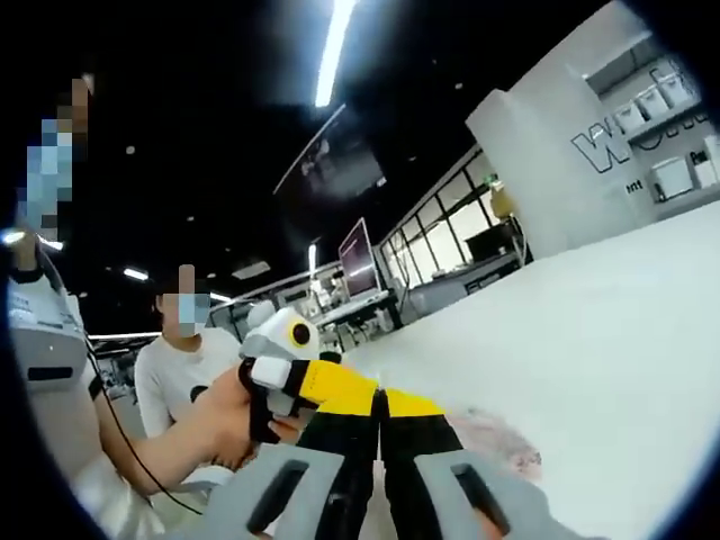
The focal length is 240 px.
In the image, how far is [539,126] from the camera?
1676 mm

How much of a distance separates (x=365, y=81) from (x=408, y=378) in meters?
2.599

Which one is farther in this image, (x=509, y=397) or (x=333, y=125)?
(x=333, y=125)

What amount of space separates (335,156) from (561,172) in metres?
2.396

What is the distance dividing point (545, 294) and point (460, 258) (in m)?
4.086

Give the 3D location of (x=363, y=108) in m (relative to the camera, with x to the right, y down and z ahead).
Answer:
(-0.107, -1.932, 2.168)

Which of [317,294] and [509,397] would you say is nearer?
[509,397]

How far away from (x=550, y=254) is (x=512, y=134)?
1427 mm

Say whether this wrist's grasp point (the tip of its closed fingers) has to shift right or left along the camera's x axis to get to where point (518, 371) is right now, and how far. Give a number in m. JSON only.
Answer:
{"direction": "right", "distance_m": 0.151}

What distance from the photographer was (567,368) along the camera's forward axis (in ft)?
0.545

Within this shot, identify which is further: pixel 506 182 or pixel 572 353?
pixel 506 182

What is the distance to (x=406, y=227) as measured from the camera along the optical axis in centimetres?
530.6

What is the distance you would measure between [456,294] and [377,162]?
187.7cm

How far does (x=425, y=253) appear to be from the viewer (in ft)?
16.569

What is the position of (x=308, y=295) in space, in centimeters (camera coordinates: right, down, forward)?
(-153.3, 35.5, 550.8)

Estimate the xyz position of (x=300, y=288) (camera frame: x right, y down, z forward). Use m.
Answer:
(-1.726, 0.195, 5.494)

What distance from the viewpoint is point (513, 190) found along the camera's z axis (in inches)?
88.83

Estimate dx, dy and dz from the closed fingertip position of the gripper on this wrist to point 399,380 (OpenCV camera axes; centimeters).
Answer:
(3.0, 10.0, 21.6)

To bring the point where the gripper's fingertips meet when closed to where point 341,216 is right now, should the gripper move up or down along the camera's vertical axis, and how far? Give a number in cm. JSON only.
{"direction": "up", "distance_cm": 27.6}

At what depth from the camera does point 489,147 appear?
229.3 centimetres

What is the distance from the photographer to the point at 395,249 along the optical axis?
222.59 inches

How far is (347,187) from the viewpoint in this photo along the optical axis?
736mm

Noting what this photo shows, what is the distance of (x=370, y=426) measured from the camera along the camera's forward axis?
0.078m

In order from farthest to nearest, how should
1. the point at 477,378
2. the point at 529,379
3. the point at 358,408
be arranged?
1. the point at 477,378
2. the point at 529,379
3. the point at 358,408

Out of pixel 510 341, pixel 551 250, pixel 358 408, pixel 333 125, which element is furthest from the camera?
pixel 551 250

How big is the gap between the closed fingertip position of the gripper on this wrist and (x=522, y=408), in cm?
13.4

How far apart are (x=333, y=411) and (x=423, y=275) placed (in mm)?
5279
